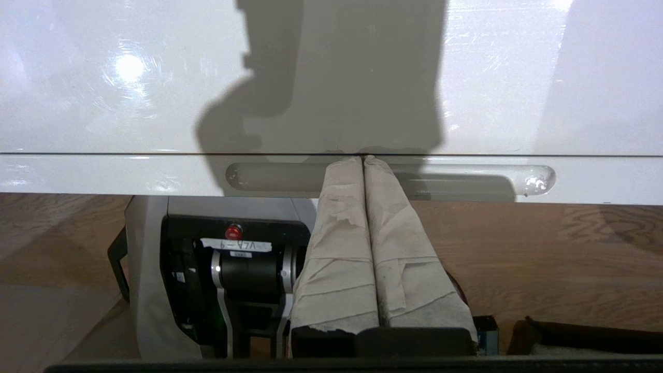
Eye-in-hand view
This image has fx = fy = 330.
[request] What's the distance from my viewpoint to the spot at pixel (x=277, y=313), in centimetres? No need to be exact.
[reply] Approximately 67cm
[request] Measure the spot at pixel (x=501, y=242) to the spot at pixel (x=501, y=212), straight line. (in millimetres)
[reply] Approximately 78mm
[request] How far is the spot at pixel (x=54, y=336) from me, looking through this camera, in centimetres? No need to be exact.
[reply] Approximately 87cm
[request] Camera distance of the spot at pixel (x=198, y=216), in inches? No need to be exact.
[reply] Approximately 22in
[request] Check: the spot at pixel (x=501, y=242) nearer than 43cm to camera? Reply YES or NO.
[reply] NO
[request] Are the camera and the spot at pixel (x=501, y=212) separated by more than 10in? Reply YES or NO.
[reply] YES
